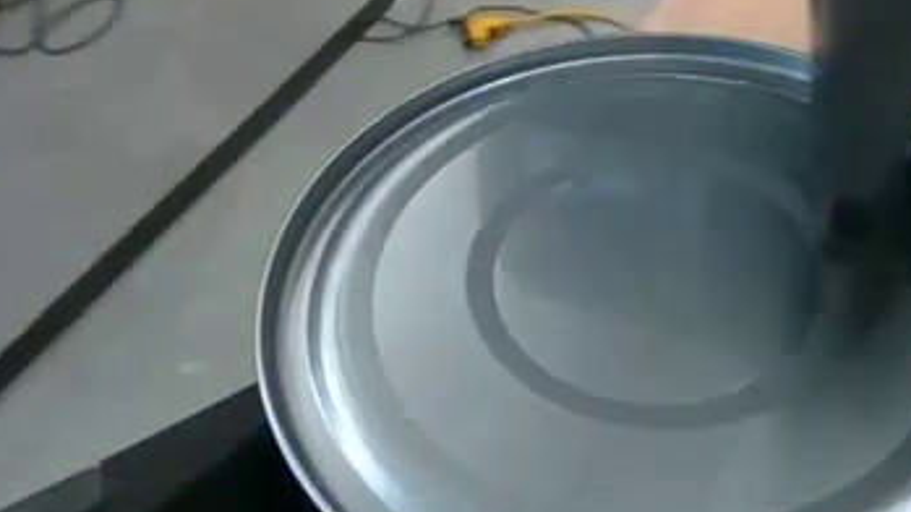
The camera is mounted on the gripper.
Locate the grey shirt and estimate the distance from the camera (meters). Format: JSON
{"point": null, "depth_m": null}

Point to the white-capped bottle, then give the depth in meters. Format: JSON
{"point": null, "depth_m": null}

